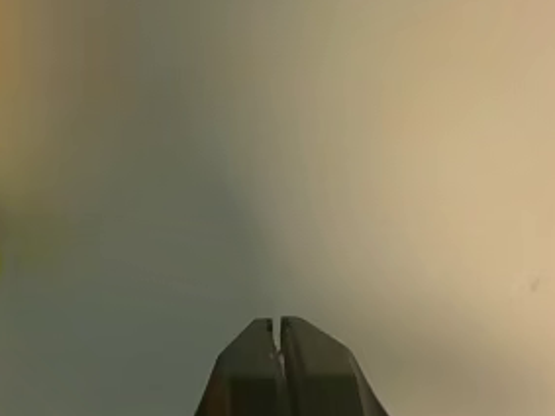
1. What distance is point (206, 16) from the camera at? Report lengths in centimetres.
14.4
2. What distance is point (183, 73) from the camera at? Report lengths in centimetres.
14.5
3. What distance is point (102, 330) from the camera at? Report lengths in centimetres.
14.4
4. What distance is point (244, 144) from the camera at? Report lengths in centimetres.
14.4
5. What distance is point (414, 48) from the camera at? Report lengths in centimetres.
14.4
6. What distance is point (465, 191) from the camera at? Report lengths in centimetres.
14.4
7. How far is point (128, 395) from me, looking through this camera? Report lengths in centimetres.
14.4
